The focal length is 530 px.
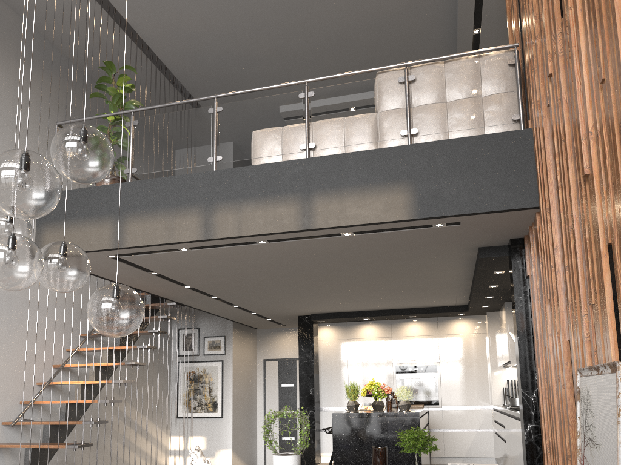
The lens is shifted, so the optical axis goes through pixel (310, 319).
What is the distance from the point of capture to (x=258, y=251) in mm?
4836

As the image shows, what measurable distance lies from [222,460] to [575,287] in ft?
23.8

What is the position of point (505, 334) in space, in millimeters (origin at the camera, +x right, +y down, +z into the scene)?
(2691, 218, 7327)

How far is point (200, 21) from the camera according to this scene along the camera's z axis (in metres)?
6.57

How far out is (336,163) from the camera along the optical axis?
4231mm

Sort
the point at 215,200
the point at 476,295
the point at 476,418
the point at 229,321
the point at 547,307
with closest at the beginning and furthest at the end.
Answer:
the point at 547,307 < the point at 215,200 < the point at 476,295 < the point at 476,418 < the point at 229,321

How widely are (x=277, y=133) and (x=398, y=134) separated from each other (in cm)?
102

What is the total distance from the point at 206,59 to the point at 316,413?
18.0 ft

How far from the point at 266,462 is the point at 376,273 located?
549cm

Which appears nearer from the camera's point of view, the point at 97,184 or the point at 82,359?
the point at 97,184

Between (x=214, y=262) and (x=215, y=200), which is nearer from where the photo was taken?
(x=215, y=200)

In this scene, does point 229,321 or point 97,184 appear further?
point 229,321

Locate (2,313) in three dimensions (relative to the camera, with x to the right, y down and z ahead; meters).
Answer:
(-3.45, -0.06, 5.94)

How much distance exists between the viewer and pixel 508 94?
403cm

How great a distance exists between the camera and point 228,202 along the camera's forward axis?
4.43m

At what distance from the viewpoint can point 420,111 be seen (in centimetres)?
419

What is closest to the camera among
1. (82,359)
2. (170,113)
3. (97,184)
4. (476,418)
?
(170,113)

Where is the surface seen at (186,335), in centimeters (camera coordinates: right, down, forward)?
(-221, 30, 945)

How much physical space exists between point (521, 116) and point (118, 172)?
11.3 ft

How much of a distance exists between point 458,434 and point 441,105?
547cm

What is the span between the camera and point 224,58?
7.30 meters

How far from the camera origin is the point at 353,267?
5.49m

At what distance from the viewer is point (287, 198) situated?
169 inches
